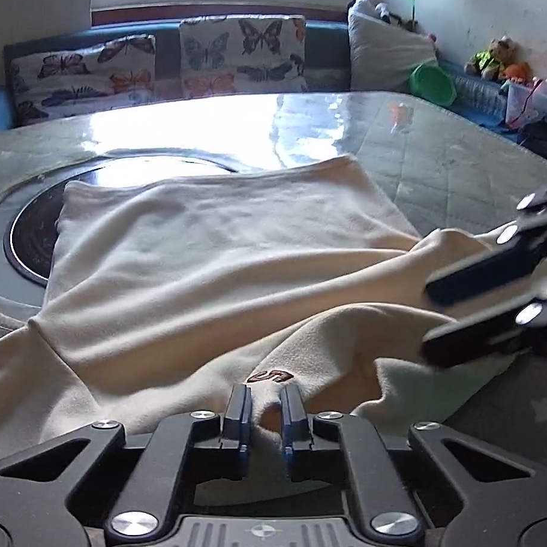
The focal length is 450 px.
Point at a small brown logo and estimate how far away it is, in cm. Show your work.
Location: (263, 376)
Edge pixels: (250, 376), (293, 376)
Size in the image = 293 − 250 = 43 px
Actual size ≈ 1.8 cm
Depth = focal length × actual size / size in the image = 450 × 1.8 / 43 = 18.8 cm
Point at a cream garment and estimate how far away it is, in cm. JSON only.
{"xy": [183, 287], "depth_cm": 27.3}
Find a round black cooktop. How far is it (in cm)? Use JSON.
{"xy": [30, 236], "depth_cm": 33.4}
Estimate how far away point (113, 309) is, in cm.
25.0
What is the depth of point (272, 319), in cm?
23.9
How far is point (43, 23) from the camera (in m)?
1.513
